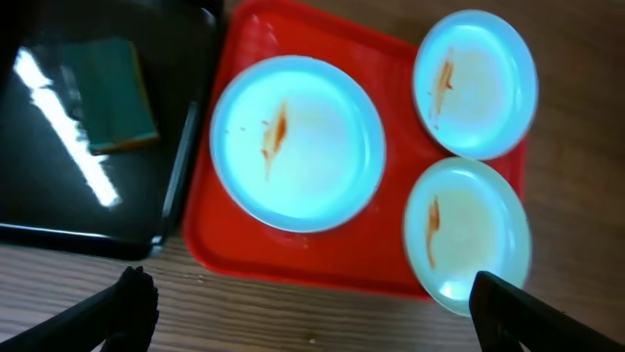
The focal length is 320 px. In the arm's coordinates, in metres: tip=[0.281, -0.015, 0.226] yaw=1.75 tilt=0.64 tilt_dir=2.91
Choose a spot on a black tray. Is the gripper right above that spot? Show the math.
Black tray: pixel (63, 214)
Going straight down, the gripper lands at: (244, 238)
Error right in the picture ~ -0.160 m
Error up in the picture ~ 0.022 m
Picture right, in the arm's axes = (cos(yaw), sin(yaw)) = (cos(1.75), sin(1.75)) = (-0.178, 0.984)
Picture up, in the arm's axes = (-sin(yaw), cos(yaw)) = (-0.984, -0.178)
Move = error right * picture right + error up * picture up = -0.160 * (-0.178, 0.984) + 0.022 * (-0.984, -0.178) = (0.007, -0.161) m
Target = tip + move = (0.281, -0.015) + (0.007, -0.161) = (0.288, -0.176) m
Distance to move = sqrt(0.007**2 + (-0.161)**2) = 0.161 m
Lined up (within 0.02 m)? 0.161 >= 0.02, so no
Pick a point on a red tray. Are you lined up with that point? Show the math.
Red tray: pixel (348, 258)
Going straight down, the gripper lands at: (244, 238)
Error right in the picture ~ 0.115 m
Error up in the picture ~ -0.023 m
Picture right, in the arm's axes = (cos(yaw), sin(yaw)) = (cos(1.75), sin(1.75)) = (-0.178, 0.984)
Picture up, in the arm's axes = (-sin(yaw), cos(yaw)) = (-0.984, -0.178)
Move = error right * picture right + error up * picture up = 0.115 * (-0.178, 0.984) + (-0.023) * (-0.984, -0.178) = (0.002, 0.117) m
Target = tip + move = (0.281, -0.015) + (0.002, 0.117) = (0.283, 0.102) m
Distance to move = sqrt(0.002**2 + 0.117**2) = 0.117 m
Lined up (within 0.02 m)? 0.117 >= 0.02, so no
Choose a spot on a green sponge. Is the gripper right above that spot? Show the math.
Green sponge: pixel (101, 60)
Going straight down, the gripper lands at: (244, 238)
Error right in the picture ~ -0.133 m
Error up in the picture ~ 0.157 m
Picture right, in the arm's axes = (cos(yaw), sin(yaw)) = (cos(1.75), sin(1.75)) = (-0.178, 0.984)
Picture up, in the arm's axes = (-sin(yaw), cos(yaw)) = (-0.984, -0.178)
Move = error right * picture right + error up * picture up = -0.133 * (-0.178, 0.984) + 0.157 * (-0.984, -0.178) = (-0.131, -0.159) m
Target = tip + move = (0.281, -0.015) + (-0.131, -0.159) = (0.150, -0.174) m
Distance to move = sqrt((-0.131)**2 + (-0.159)**2) = 0.206 m
Lined up (within 0.02 m)? 0.206 >= 0.02, so no
